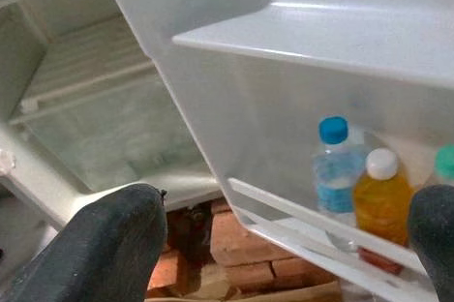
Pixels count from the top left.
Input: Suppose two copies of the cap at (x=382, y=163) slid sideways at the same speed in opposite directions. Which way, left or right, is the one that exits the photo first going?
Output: right
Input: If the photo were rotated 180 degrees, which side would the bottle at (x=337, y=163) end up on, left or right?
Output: left
